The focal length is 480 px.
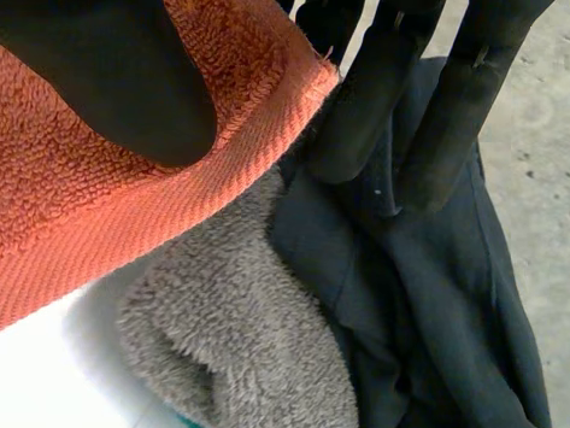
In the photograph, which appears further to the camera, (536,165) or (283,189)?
(536,165)

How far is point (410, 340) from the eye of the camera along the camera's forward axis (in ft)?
0.57

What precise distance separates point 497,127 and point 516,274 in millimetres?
208

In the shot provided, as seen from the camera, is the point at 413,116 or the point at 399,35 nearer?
the point at 399,35

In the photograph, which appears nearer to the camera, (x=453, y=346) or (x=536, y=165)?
(x=453, y=346)

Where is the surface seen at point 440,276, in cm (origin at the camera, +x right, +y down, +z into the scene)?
(5.5, 2.2, 16.9)

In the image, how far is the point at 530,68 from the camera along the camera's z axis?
512 millimetres

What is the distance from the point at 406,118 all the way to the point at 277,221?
6.0cm

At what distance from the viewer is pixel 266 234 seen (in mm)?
182

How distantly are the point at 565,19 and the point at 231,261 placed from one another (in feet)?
1.59

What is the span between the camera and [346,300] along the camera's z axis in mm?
174

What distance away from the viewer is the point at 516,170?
574 mm

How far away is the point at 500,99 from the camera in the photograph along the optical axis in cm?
53.8

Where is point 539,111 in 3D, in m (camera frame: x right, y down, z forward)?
(0.286, -0.116, 0.533)

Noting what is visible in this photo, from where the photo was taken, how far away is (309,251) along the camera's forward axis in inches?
7.00

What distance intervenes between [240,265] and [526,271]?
0.58 meters

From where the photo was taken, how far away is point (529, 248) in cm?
61.8

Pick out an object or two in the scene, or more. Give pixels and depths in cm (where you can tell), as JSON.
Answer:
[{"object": "grey fleece", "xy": [244, 381]}, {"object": "dark garment", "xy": [436, 310], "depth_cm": 16.7}]
